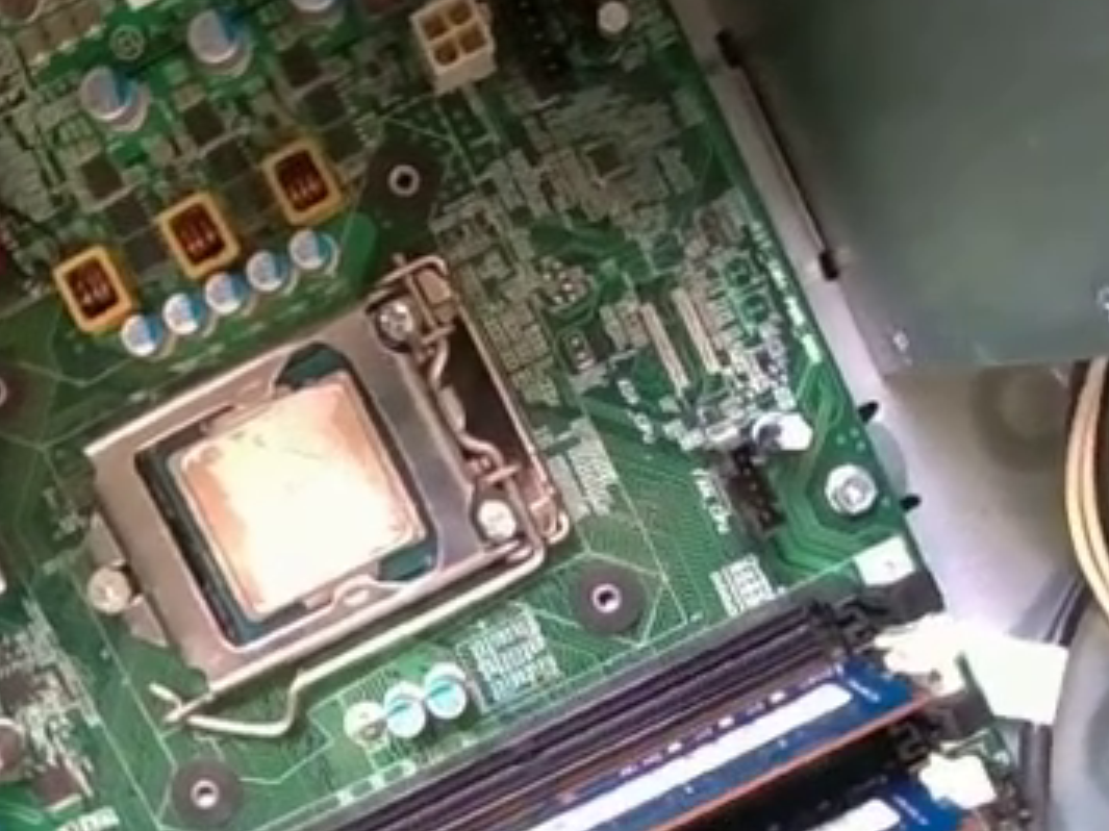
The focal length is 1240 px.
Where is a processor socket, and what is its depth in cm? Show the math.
Position in the image: (338, 488)
Edges: (123, 615), (509, 397)
Apparent span = √((509 − 123)² + (615 − 397)²) = 443 px
Actual span ≈ 7.3 cm
Depth = focal length × actual span / apparent span = 1240 × 7.3 / 443 = 20.4 cm
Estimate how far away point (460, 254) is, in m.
0.20
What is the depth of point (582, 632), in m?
0.21
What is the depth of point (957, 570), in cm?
21.3
